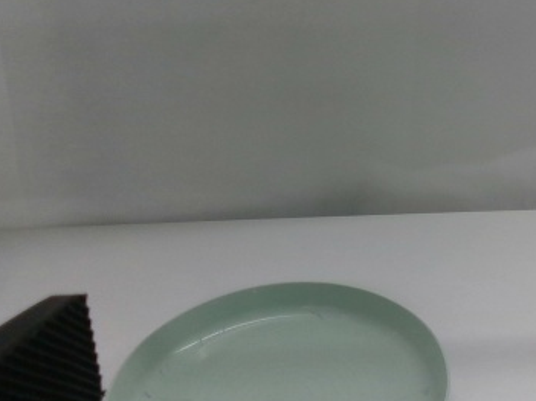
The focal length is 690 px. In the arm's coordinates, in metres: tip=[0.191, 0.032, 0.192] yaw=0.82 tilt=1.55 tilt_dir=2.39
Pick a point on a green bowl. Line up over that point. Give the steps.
Green bowl: pixel (281, 362)
Going straight down, the gripper lands: below the image
Offset right in the image: about -0.051 m
Offset up in the image: about 0.248 m
Image right, in the arm's axes = (cos(yaw), sin(yaw)) = (cos(0.82), sin(0.82)) = (0.682, 0.731)
Image up, in the arm's axes = (-sin(yaw), cos(yaw)) = (-0.731, 0.682)
Move = offset right * image right + offset up * image up = -0.051 * (0.682, 0.731) + 0.248 * (-0.731, 0.682) = (-0.216, 0.132) m
New position = tip + move = (0.191, 0.032) + (-0.216, 0.132) = (-0.025, 0.164) m
Length of the move = sqrt((-0.216)^2 + 0.132^2) = 0.253 m
Lined up before the move (within 0.02 m)? 0.253 >= 0.02, so no
